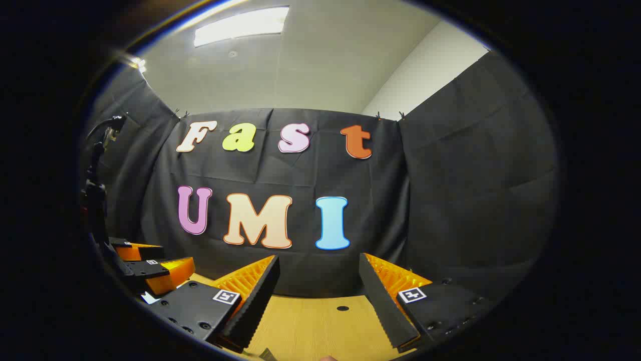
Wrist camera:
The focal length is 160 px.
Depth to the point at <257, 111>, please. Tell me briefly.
It's 1021 mm away.
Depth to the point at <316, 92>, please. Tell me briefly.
It's 2112 mm away.
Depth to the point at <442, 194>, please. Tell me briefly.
It's 658 mm away.
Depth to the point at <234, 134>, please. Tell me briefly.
It's 927 mm away.
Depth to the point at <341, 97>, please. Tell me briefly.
It's 2217 mm away.
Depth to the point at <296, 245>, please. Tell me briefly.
It's 736 mm away.
